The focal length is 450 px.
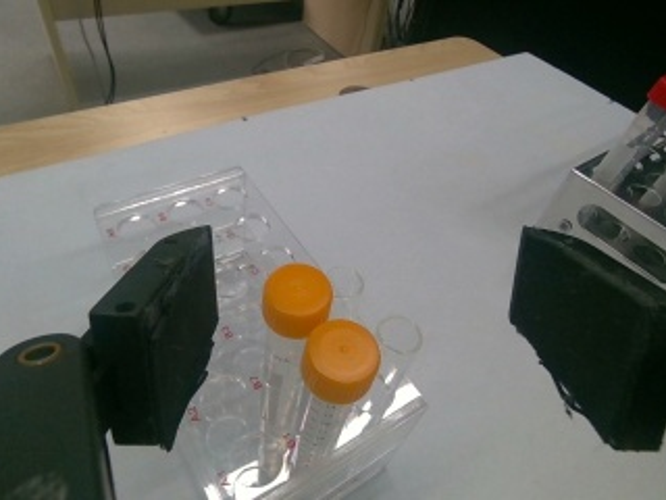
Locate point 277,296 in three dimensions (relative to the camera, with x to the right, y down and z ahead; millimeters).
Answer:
(-16, 13, 129)

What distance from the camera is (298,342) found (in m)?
0.13

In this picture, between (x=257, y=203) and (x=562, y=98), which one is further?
(x=562, y=98)

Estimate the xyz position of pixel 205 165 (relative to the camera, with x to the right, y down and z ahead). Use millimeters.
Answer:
(-101, -67, 352)

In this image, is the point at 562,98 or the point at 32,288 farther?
the point at 562,98

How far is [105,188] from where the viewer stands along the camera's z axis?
0.32 m

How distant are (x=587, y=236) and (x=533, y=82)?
1.006 feet

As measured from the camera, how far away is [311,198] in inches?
13.45

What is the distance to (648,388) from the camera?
71 millimetres

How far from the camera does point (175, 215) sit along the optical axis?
0.21 m

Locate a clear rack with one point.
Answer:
(192, 215)

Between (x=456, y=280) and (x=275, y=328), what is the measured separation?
0.658 feet

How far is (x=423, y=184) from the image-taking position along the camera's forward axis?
37.1 cm

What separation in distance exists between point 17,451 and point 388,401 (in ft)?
0.44

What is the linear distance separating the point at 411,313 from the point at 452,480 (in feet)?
0.32

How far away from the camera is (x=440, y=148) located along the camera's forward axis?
0.41 m

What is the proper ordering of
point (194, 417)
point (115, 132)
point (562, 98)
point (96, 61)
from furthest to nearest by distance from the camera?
1. point (96, 61)
2. point (562, 98)
3. point (115, 132)
4. point (194, 417)

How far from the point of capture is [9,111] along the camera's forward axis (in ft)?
4.96
